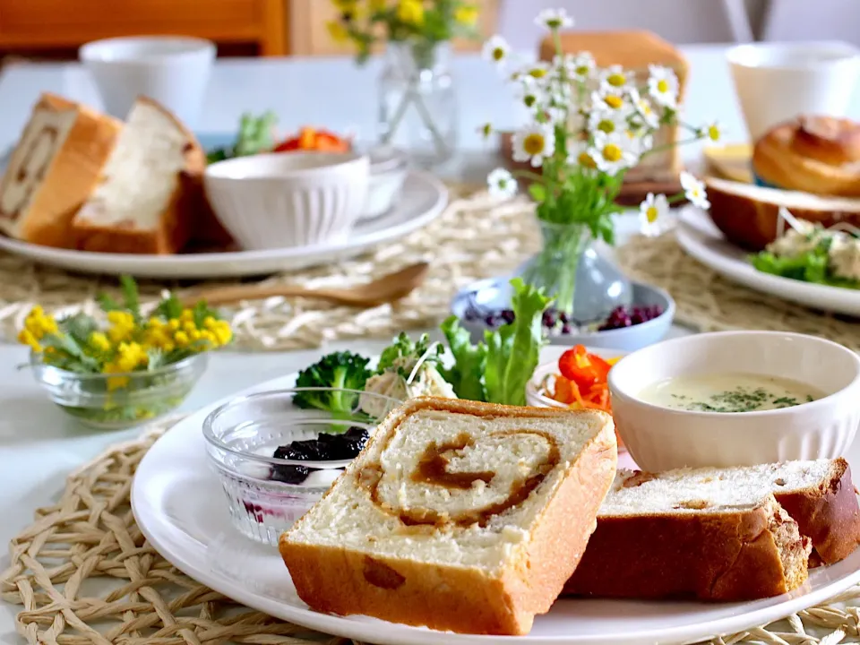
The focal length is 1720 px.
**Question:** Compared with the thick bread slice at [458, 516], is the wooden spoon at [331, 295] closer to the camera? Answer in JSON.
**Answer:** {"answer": false}

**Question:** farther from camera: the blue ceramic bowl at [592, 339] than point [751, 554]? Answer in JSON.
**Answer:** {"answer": true}

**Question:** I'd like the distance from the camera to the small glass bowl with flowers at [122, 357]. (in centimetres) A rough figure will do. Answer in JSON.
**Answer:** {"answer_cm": 76}

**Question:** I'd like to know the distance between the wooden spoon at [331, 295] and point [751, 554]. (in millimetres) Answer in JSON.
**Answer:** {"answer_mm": 374}

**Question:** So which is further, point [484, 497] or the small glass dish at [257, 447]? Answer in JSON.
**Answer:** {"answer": "small glass dish at [257, 447]"}

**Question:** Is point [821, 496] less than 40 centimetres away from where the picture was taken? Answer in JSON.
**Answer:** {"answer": false}

